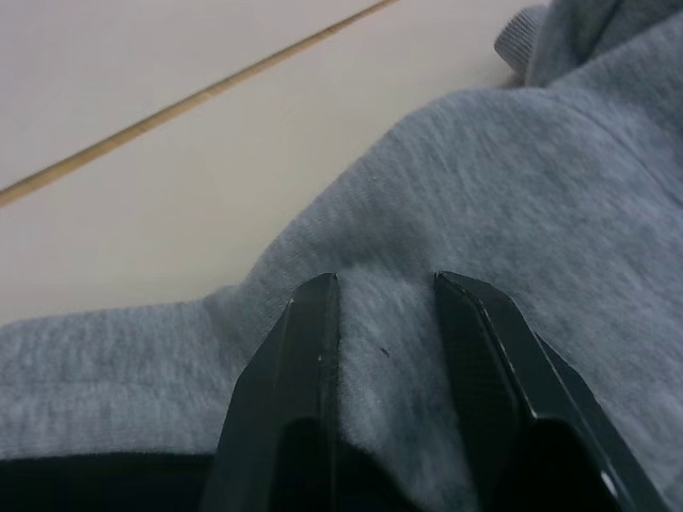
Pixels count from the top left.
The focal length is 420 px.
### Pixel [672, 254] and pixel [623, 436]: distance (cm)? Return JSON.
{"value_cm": 4.1}

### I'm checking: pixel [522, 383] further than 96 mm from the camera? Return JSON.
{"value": false}

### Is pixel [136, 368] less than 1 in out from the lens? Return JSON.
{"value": false}

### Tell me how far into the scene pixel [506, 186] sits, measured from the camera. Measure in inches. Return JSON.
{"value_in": 3.9}

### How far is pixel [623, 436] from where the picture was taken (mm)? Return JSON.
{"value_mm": 74}

